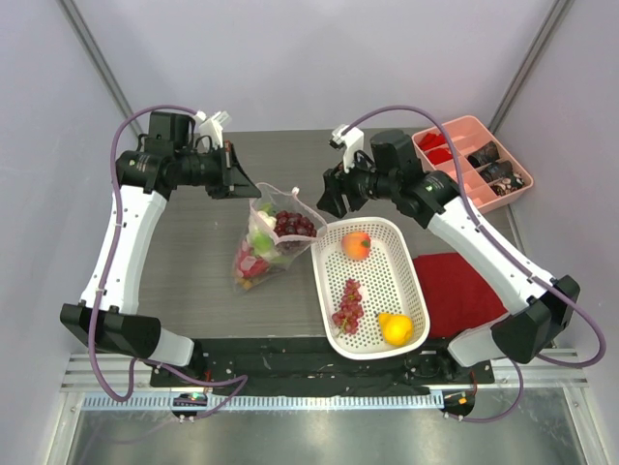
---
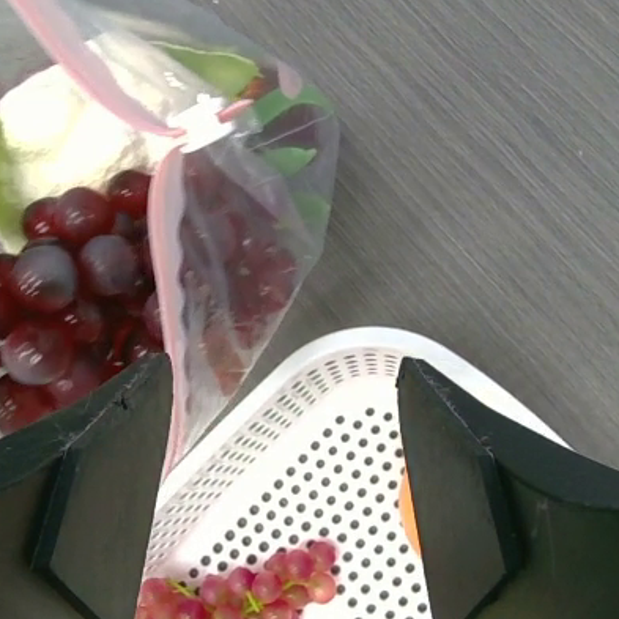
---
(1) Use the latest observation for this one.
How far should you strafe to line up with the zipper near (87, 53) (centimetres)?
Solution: Should be 4.9 cm left.
